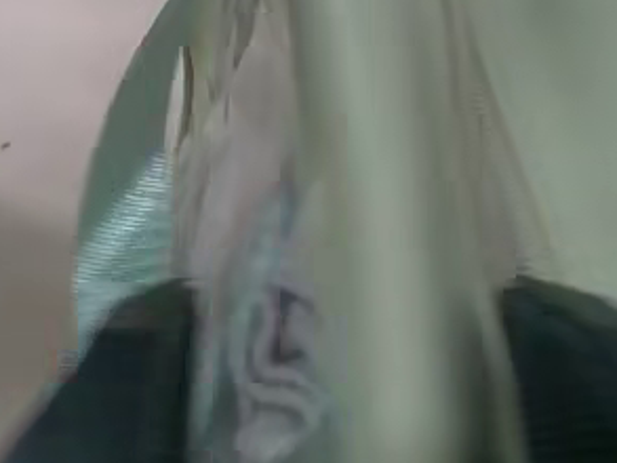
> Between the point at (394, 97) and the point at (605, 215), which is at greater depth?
point at (605, 215)
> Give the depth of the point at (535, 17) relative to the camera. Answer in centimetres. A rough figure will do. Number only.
14
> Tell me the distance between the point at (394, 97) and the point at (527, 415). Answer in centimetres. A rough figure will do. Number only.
4
